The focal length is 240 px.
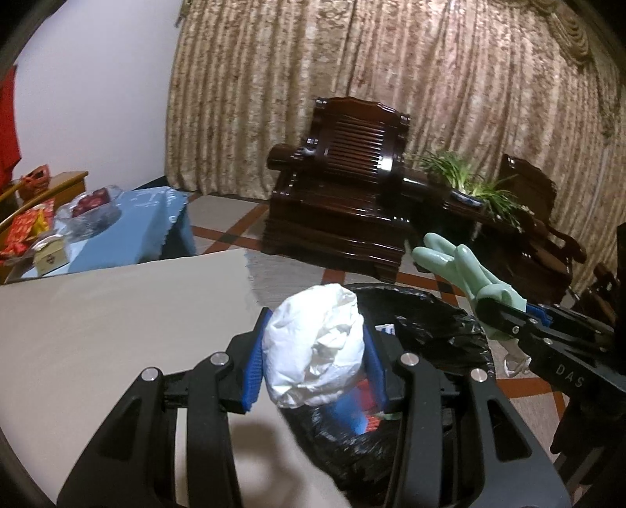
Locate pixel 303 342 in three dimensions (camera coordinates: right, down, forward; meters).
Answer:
(-0.005, 0.031, 0.084)

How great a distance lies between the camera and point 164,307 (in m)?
0.35

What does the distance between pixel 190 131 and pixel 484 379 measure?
100.57 inches

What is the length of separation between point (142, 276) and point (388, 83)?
6.423 ft

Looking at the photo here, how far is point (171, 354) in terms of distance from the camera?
28.4 centimetres

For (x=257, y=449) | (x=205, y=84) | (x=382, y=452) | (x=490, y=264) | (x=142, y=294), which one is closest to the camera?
(x=382, y=452)

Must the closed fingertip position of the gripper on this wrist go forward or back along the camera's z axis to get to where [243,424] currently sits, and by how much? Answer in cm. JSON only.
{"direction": "forward", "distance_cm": 9.6}

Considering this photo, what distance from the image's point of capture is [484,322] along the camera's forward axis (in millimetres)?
138

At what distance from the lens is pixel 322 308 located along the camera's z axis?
0.319 ft

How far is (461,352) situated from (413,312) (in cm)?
13.2

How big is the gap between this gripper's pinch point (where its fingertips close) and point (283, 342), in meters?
0.05

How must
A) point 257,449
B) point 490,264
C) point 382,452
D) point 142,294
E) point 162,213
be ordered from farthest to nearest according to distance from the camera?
point 490,264, point 162,213, point 142,294, point 257,449, point 382,452

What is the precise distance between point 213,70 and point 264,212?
1473 millimetres

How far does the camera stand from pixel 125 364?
0.799ft

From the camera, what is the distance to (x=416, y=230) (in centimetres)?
165.4

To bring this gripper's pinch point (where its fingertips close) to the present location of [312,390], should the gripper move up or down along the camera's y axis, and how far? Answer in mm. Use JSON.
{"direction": "down", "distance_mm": 20}

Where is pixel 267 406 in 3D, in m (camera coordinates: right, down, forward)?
(-0.059, 0.186, 0.255)

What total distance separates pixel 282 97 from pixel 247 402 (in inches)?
84.28

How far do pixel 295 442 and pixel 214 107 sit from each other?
2363 millimetres

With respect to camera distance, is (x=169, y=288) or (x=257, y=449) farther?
(x=169, y=288)

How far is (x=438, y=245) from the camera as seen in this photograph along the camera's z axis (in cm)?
18.6

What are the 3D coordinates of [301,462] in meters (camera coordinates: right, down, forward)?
(-0.016, 0.231, 0.197)

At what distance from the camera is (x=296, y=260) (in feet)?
4.64

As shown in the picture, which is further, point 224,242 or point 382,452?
point 224,242

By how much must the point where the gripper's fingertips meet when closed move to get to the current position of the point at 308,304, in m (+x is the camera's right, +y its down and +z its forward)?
(-0.003, -0.016, -0.035)

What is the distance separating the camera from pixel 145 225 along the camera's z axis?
1.903 ft
